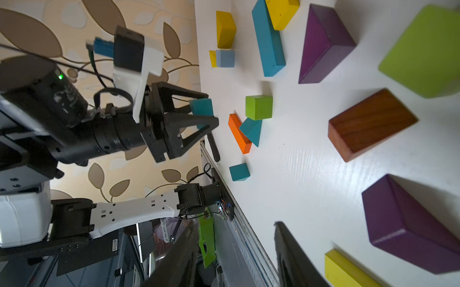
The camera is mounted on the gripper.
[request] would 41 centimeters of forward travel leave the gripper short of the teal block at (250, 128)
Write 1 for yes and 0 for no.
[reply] 0
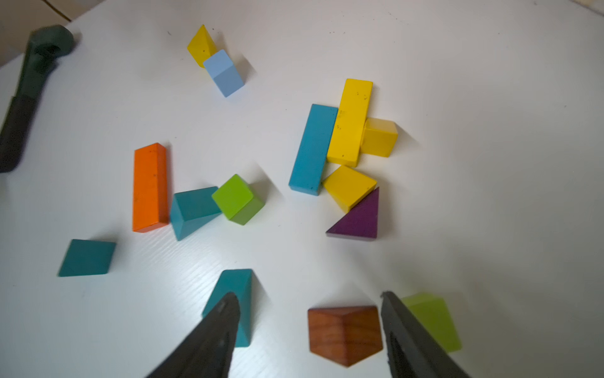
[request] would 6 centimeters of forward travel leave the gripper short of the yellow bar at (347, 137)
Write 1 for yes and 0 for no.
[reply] 1
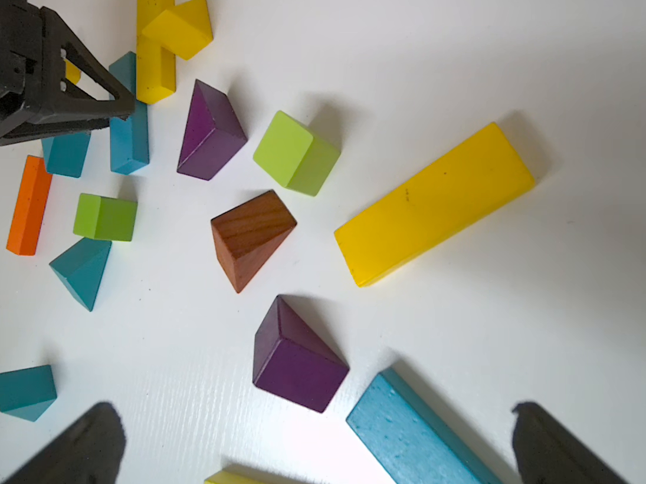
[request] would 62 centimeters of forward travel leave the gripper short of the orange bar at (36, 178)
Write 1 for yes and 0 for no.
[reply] 0
